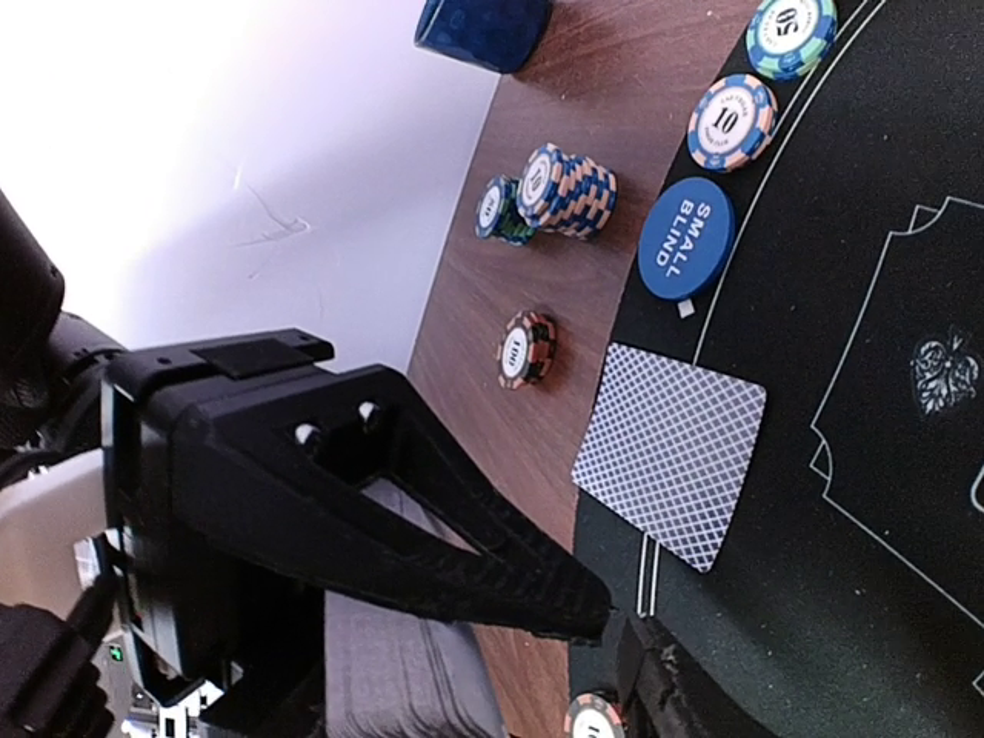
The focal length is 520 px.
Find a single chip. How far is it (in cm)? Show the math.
Pixel: (523, 348)
Edge pixels: (520, 386), (534, 312)
Size in pixels = √((534 - 520)² + (386 - 312)²) = 75 px
Real size ≈ 3.9 cm
Distance from the camera = focal length × real size / size in pixels = 520 × 3.9 / 75 = 27.0 cm
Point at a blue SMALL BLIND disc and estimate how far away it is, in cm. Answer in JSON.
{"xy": [684, 237], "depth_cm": 18.2}
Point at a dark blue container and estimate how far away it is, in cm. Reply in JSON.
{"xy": [485, 23], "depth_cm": 33.7}
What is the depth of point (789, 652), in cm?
11.5
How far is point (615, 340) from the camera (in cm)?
21.8
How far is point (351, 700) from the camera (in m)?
0.064
